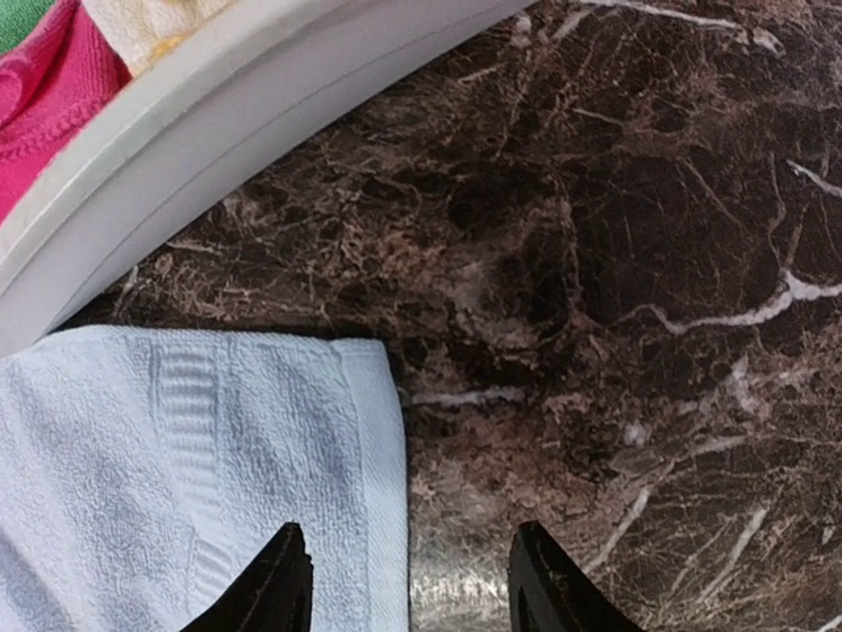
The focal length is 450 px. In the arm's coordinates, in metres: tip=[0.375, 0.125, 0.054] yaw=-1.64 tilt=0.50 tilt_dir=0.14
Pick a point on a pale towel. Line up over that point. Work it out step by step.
Pale towel: at (141, 29)
Going straight down, the gripper lands at: (426, 488)
Error right in the image ~ -0.052 m
Error up in the image ~ 0.113 m
Image right, in the arm's axes = (cos(yaw), sin(yaw)) = (cos(-1.64), sin(-1.64)) = (-0.069, -0.998)
Image up, in the arm's axes = (-sin(yaw), cos(yaw)) = (0.998, -0.069)
Move = error right * image right + error up * image up = -0.052 * (-0.069, -0.998) + 0.113 * (0.998, -0.069) = (0.116, 0.044) m
Target = tip + move = (0.375, 0.125) + (0.116, 0.044) = (0.491, 0.169) m
Distance to move = sqrt(0.116**2 + 0.044**2) = 0.124 m
Lined up before the move (within 0.02 m)? 0.124 >= 0.02, so no
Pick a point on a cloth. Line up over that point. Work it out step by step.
Cloth: at (162, 450)
Going straight down, the gripper lands at: (426, 488)
Error right in the image ~ -0.092 m
Error up in the image ~ 0.008 m
Image right, in the arm's axes = (cos(yaw), sin(yaw)) = (cos(-1.64), sin(-1.64)) = (-0.069, -0.998)
Image up, in the arm's axes = (-sin(yaw), cos(yaw)) = (0.998, -0.069)
Move = error right * image right + error up * image up = -0.092 * (-0.069, -0.998) + 0.008 * (0.998, -0.069) = (0.014, 0.091) m
Target = tip + move = (0.375, 0.125) + (0.014, 0.091) = (0.389, 0.216) m
Distance to move = sqrt(0.014**2 + 0.091**2) = 0.092 m
Lined up before the move (within 0.02 m)? 0.092 >= 0.02, so no
